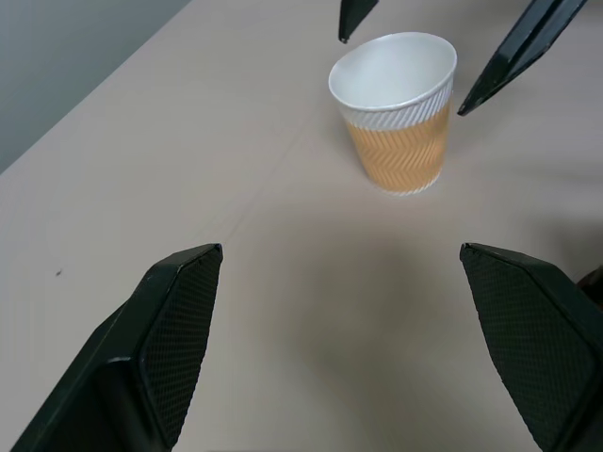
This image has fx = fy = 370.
The paper cup is how far from the camera?
A: 24.7 centimeters
B: 38.7 centimeters

A

how long is the paper cup actually, not in the image
A: 9.8 centimeters
B: 5.4 centimeters

A

